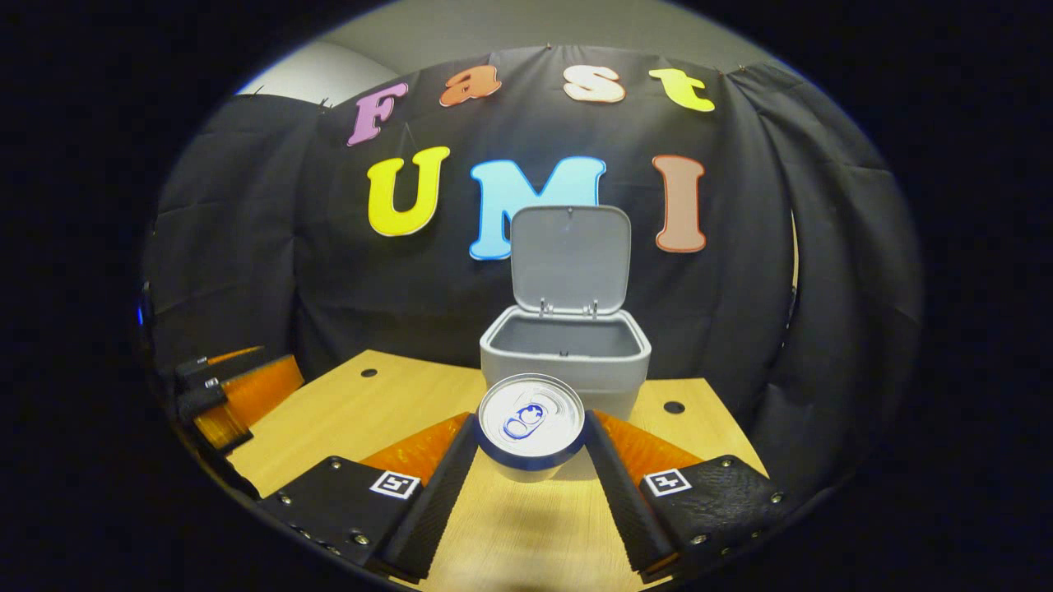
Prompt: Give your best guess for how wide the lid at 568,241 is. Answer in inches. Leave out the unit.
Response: 7.4

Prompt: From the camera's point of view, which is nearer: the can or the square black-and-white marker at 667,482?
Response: square black-and-white marker

